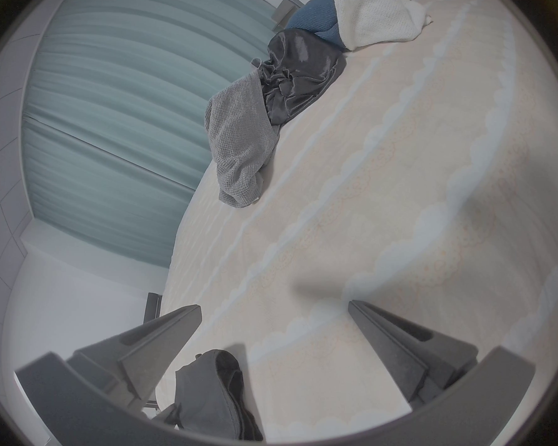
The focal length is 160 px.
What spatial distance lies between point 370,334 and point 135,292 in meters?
2.897

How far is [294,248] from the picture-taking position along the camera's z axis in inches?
5.63

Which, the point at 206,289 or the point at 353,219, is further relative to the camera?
the point at 206,289

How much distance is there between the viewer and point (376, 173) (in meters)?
0.104

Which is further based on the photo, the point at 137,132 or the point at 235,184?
the point at 137,132

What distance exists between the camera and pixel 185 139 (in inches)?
44.38

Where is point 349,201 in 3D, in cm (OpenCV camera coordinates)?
(5.3, -1.6, 11.6)

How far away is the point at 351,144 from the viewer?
0.428 ft

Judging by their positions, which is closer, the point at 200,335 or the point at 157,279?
the point at 200,335

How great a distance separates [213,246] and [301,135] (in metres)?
0.260

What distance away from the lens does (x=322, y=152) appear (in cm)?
15.7

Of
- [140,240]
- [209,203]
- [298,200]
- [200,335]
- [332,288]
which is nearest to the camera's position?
[332,288]

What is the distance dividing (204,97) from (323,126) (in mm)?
1301

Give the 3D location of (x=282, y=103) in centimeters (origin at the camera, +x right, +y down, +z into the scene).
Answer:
(0.8, -19.8, 23.2)

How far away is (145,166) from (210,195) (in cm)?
123.0

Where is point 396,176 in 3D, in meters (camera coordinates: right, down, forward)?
(0.077, -0.030, 0.092)

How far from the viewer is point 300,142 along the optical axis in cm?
19.9

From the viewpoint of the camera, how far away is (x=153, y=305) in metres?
1.754

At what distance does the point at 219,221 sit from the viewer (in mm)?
341

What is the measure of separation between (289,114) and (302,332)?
0.958 ft

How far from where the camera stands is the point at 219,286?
236 millimetres

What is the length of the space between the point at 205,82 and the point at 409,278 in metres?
1.470

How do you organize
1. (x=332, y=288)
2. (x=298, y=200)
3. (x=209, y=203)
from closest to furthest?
(x=332, y=288) → (x=298, y=200) → (x=209, y=203)
